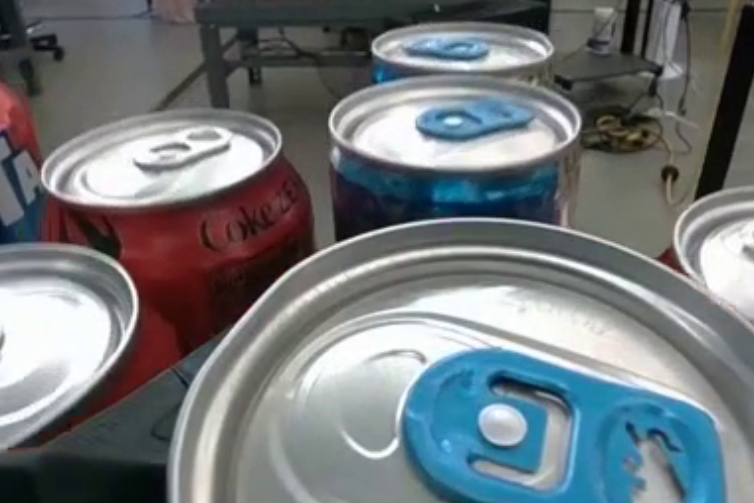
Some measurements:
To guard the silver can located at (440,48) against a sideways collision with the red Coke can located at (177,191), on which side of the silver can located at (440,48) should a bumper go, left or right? left
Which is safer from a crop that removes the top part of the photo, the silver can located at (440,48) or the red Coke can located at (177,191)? the red Coke can
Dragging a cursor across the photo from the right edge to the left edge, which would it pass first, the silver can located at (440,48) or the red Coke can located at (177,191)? the silver can
